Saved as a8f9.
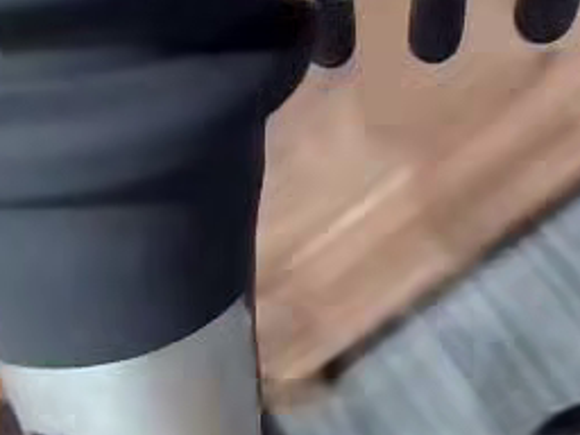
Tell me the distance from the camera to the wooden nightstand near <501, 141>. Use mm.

421

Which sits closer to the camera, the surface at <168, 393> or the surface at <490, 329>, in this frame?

surface at <168, 393>

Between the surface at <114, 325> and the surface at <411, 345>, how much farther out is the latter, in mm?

528

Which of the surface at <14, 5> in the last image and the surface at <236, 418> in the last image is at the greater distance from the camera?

surface at <236, 418> in the last image

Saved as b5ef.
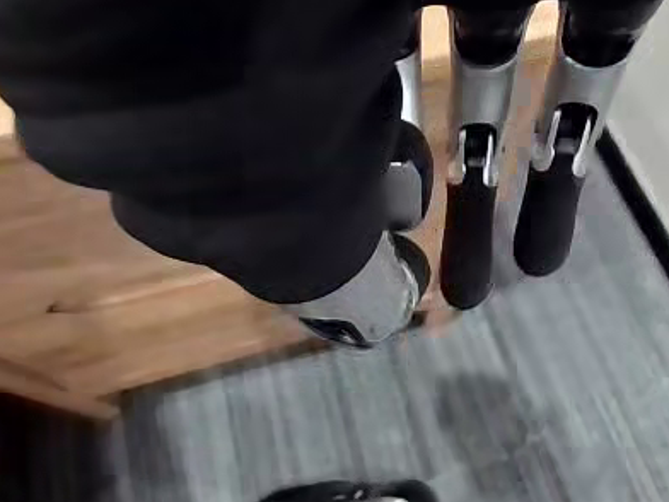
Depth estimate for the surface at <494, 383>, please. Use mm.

611

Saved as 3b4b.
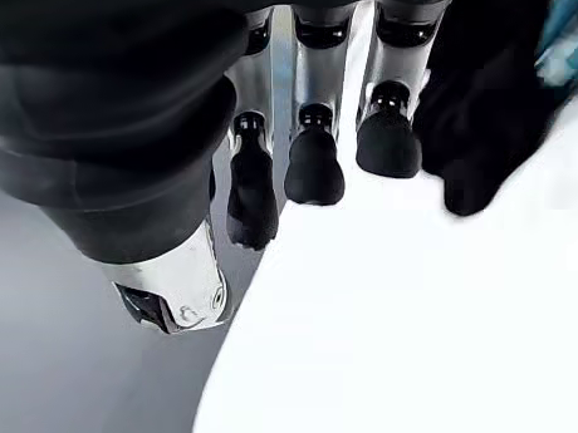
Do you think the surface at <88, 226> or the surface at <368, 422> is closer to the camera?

surface at <88, 226>

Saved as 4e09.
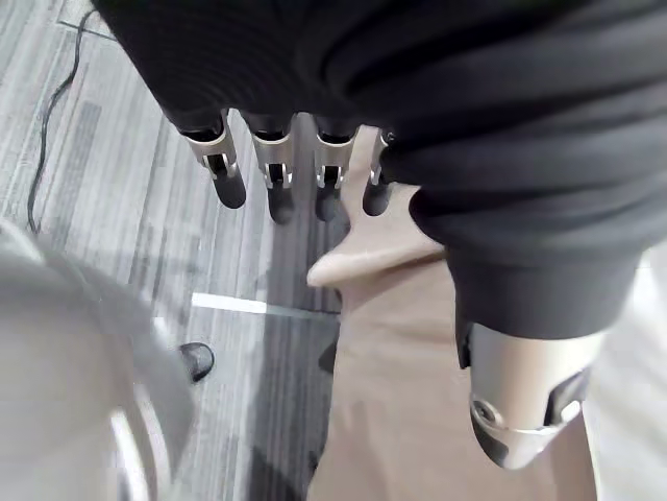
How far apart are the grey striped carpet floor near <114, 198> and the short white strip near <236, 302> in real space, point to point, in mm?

270

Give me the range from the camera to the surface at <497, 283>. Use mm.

61

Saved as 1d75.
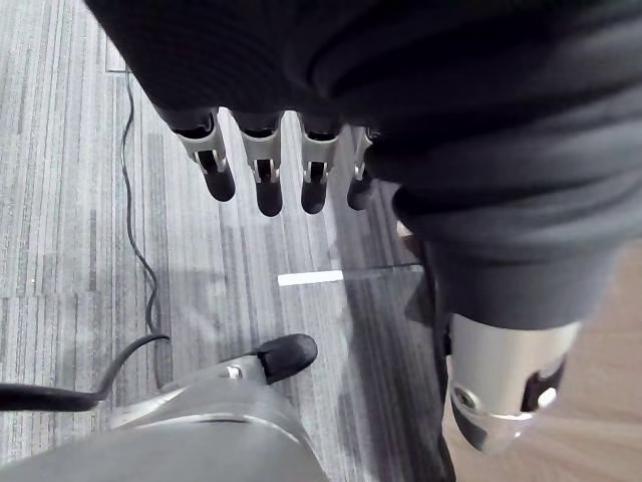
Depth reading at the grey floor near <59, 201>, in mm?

561

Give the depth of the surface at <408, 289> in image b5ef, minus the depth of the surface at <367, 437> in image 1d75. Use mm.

-419

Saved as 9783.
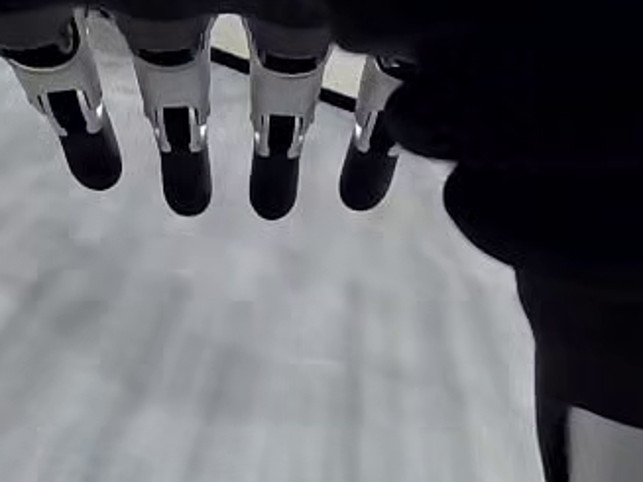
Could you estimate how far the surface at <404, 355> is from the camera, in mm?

963

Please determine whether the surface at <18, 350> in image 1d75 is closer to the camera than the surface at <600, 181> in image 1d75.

No.

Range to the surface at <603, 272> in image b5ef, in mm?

683

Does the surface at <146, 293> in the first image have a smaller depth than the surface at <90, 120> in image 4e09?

Yes.

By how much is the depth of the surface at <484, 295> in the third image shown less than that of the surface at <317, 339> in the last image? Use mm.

772

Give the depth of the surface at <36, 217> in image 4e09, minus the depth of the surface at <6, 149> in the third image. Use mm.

437

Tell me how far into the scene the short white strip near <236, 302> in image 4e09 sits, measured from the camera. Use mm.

571

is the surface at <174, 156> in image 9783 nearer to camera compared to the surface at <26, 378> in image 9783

Yes.

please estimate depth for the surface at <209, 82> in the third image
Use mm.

59

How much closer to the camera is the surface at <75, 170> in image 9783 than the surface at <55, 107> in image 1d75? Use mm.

432

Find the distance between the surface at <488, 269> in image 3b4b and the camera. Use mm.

169

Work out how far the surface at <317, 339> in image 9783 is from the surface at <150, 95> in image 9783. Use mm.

803

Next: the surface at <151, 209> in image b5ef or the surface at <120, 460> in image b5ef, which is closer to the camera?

surface at <151, 209> in image b5ef

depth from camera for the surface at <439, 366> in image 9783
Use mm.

966

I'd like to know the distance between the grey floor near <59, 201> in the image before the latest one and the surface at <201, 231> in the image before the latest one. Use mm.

254

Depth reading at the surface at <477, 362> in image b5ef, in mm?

625

